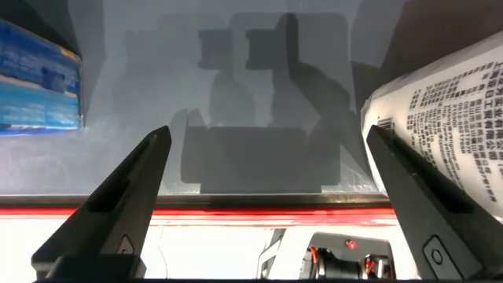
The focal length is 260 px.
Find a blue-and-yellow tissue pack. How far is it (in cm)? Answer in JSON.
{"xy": [41, 67], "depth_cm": 13.5}
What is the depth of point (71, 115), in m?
0.16
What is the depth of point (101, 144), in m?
0.16
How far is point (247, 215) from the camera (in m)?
0.16
